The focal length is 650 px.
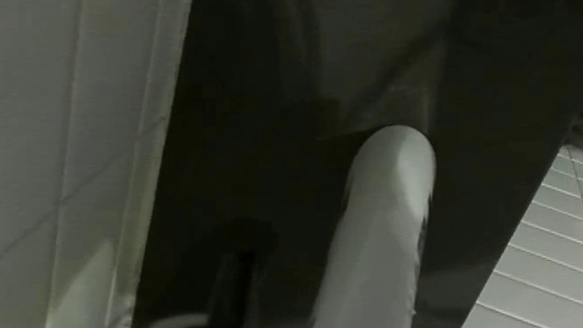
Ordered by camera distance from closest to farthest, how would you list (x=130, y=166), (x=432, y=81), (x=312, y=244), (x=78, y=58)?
1. (x=78, y=58)
2. (x=432, y=81)
3. (x=130, y=166)
4. (x=312, y=244)

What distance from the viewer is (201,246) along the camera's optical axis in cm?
43.7

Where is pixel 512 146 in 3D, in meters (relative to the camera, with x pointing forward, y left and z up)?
(0.350, -0.121, 0.009)

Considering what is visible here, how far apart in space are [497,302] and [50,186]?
557 mm

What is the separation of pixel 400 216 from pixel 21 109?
0.16 m

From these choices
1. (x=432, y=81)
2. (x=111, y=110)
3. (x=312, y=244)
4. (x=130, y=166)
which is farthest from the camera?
(x=312, y=244)

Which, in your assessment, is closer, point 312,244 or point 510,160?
point 510,160

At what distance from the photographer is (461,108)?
34.8 centimetres

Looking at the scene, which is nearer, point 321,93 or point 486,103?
point 486,103

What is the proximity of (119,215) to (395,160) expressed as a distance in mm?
171

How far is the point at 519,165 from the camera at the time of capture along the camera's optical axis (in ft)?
1.16

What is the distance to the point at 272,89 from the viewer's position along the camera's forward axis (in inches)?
14.79

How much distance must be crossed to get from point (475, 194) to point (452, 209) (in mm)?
17

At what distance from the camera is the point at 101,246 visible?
379mm

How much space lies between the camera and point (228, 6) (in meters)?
0.36

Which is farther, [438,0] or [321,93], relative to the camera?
[321,93]

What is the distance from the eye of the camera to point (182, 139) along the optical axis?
1.342ft

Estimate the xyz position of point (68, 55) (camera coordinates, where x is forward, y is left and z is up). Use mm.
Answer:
(265, 89, 43)

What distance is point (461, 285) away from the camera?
397 millimetres

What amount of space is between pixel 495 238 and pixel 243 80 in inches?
6.86

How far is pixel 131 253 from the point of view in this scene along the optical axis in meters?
0.44

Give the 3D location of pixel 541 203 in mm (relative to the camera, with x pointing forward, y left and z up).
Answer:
(968, -381, -60)

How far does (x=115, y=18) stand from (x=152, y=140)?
0.11 metres
